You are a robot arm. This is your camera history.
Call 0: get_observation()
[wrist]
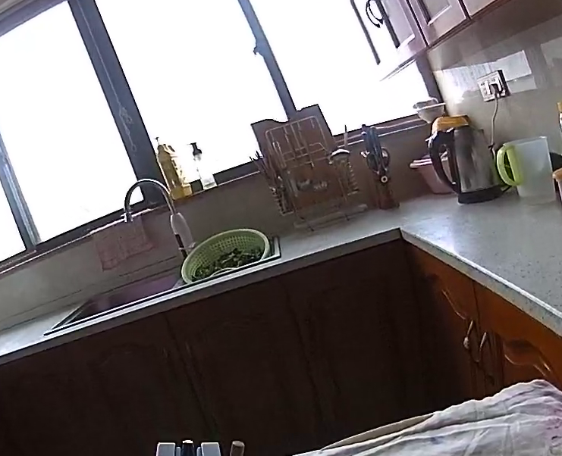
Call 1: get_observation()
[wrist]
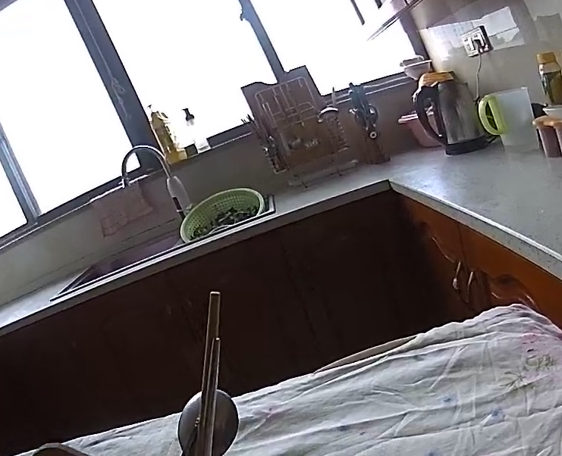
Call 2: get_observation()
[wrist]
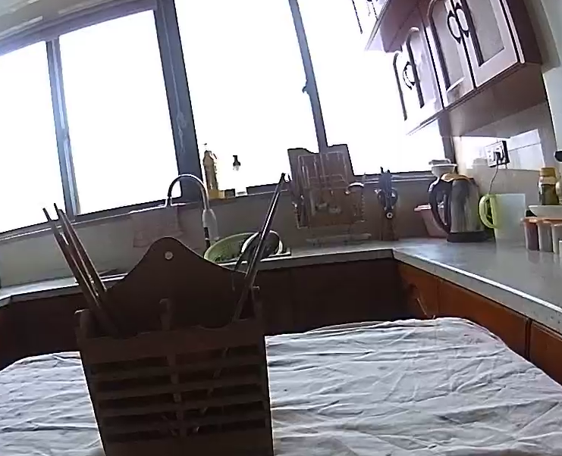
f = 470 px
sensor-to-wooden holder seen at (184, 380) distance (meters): 0.3
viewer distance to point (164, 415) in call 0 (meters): 1.3
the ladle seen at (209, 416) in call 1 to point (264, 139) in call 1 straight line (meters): 1.5
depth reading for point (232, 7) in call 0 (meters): 2.0
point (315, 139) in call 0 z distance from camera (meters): 1.7
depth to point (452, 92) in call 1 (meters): 1.4
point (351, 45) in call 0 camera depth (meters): 2.0
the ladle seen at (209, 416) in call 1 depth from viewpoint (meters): 0.2
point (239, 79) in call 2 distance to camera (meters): 2.4
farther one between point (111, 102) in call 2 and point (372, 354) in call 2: point (111, 102) in call 2
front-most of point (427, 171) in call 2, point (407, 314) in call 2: point (407, 314) in call 2
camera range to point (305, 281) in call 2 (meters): 1.6
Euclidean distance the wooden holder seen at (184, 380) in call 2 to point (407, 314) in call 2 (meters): 1.2
